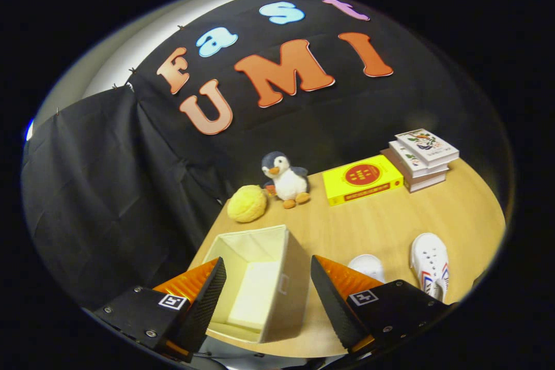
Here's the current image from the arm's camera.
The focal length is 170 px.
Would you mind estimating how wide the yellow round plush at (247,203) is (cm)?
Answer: 15.7 centimeters
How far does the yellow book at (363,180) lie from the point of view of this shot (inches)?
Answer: 19.5 inches
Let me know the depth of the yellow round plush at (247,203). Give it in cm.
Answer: 61.9 centimeters
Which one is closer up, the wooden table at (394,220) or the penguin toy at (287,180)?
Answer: the wooden table
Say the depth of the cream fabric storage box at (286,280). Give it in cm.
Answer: 23.9 centimeters
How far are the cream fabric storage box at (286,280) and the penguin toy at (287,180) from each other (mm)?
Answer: 417 millimeters
